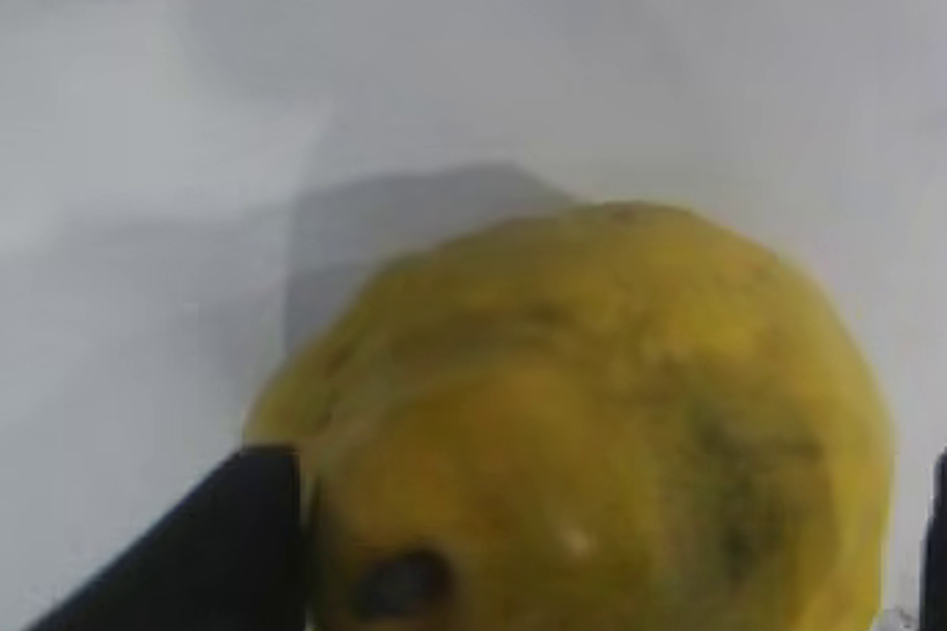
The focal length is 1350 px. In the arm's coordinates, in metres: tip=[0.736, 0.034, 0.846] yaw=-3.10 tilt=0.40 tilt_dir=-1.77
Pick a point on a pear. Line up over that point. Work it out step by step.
Pear: pixel (593, 505)
Going straight down, the gripper lands at: (617, 543)
Offset right in the image ≈ -0.004 m
Offset up in the image ≈ 0.006 m
Image right, in the arm's axes = (cos(yaw), sin(yaw)) = (cos(-3.10), sin(-3.10)) = (-0.999, -0.042)
Image up, in the arm's axes = (-sin(yaw), cos(yaw)) = (0.042, -0.999)
Move = offset right × image right + offset up × image up = -0.004 × (-0.999, -0.042) + 0.006 × (0.042, -0.999) = (0.004, -0.006) m
Target = tip + move = (0.736, 0.034) + (0.004, -0.006) = (0.740, 0.028) m
Distance to move = √(0.004² + (-0.006)²) = 0.007 m
Already lined up (within 0.02 m)? 0.007 < 0.02, so yes
